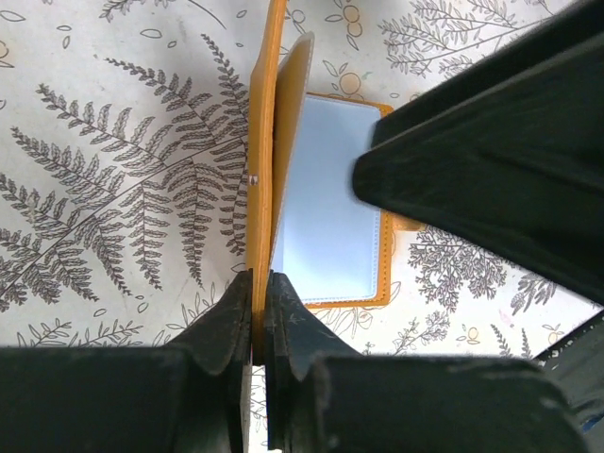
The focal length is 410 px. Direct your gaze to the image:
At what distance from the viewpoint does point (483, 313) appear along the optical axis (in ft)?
0.83

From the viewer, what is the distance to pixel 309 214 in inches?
7.53

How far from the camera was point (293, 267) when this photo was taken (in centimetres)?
18.5

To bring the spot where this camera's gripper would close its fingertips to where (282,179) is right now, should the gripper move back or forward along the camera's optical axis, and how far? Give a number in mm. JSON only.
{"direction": "back", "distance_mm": 31}

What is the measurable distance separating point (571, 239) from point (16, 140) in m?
0.18

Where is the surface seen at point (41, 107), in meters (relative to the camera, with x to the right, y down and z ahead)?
(-0.101, -0.046, 0.149)

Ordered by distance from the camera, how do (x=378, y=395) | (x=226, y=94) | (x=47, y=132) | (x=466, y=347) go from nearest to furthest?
(x=378, y=395) → (x=47, y=132) → (x=226, y=94) → (x=466, y=347)

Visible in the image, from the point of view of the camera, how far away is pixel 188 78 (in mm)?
175

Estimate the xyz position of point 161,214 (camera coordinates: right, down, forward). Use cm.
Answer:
(-6.0, -0.5, 16.9)

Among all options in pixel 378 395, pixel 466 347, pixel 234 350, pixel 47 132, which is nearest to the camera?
pixel 378 395

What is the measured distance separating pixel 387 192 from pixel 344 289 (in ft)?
0.32

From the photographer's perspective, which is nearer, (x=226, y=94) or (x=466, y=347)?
(x=226, y=94)

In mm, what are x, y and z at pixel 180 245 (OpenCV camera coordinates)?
(-53, 8, 172)

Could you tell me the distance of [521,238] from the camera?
0.336ft

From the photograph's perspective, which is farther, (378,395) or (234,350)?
(234,350)

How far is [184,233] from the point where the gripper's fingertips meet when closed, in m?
0.05

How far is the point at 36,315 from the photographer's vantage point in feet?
0.48

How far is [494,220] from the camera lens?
0.10 metres

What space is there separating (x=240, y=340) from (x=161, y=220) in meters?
0.10

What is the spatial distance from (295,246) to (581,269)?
0.365 feet

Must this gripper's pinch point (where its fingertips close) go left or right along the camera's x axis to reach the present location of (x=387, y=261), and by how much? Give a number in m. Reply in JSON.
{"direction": "right", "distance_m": 0.058}

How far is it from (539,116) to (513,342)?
218 mm

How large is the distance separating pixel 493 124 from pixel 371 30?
0.493 ft

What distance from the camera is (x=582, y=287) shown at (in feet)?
0.31

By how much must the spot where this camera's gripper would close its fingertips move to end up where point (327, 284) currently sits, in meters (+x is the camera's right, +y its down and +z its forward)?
(0.026, 0.007, 0.045)

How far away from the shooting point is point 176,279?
17.2 cm
